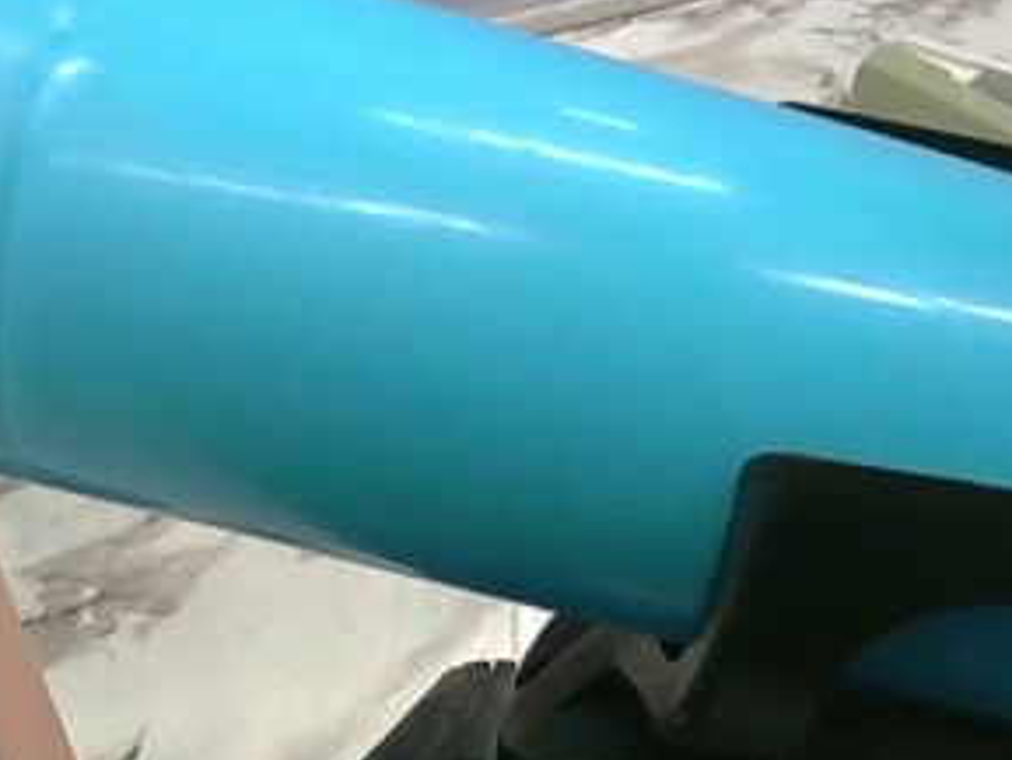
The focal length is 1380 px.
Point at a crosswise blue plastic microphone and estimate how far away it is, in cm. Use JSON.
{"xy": [75, 197], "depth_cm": 7.2}
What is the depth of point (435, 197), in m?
0.070
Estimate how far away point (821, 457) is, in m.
0.069
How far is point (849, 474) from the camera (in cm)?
6.9
